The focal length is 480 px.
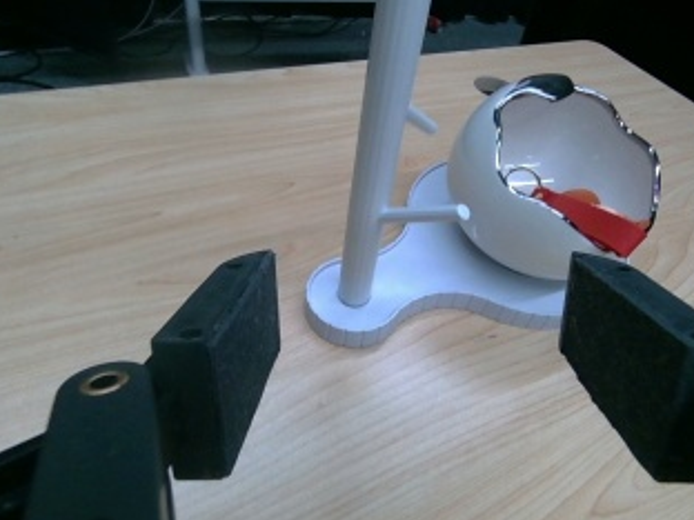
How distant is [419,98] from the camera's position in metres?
0.488

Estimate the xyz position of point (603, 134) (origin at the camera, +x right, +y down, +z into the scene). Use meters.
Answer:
(0.179, -0.087, 0.323)

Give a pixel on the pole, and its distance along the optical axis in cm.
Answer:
[383,147], 20.8 cm

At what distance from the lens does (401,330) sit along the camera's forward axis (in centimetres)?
29.7

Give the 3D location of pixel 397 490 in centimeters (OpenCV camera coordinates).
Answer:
(2.5, 11.2, 23.4)

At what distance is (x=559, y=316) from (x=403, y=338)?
0.333 feet

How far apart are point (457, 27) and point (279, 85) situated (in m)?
2.106

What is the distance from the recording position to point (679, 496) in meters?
0.243

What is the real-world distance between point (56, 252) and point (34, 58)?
1739 mm

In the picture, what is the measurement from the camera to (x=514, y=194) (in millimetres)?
255

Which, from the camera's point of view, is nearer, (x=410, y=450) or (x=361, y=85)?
(x=410, y=450)

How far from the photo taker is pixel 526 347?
0.298 meters

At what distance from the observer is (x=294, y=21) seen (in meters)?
2.091

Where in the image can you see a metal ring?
(521, 178)

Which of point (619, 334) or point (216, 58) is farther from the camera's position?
point (216, 58)

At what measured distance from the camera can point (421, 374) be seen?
0.911ft

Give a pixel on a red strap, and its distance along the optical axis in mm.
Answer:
(601, 223), 257 mm

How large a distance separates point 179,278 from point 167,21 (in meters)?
1.859

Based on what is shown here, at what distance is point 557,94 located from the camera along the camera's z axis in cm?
27.9

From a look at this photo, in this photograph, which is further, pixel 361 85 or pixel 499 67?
pixel 499 67
